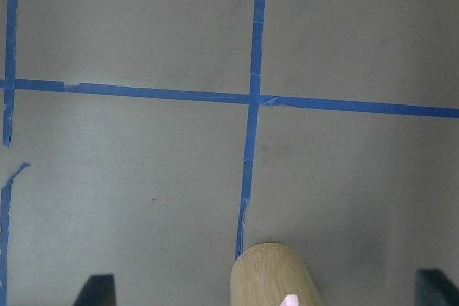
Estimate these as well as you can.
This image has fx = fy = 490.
The fingertips would come level with the bamboo cylinder after a forward move of ten inches.
For alignment with the bamboo cylinder, the direction of travel is right.
